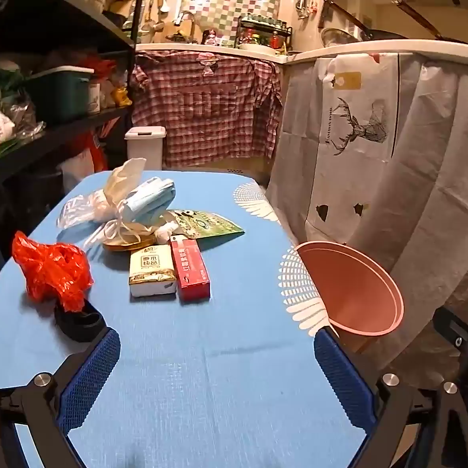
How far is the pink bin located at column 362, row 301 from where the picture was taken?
The pink bin located at column 362, row 301 appears at a camera distance of 0.480 metres.
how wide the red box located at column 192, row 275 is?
The red box located at column 192, row 275 has a width of 0.034 metres.
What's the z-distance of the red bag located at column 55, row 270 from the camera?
The distance between the lens and the red bag located at column 55, row 270 is 0.190 metres.
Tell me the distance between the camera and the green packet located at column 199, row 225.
As far as I can tell, the green packet located at column 199, row 225 is 0.369 metres from the camera.
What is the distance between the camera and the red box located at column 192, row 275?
The camera is separated from the red box located at column 192, row 275 by 0.280 metres.
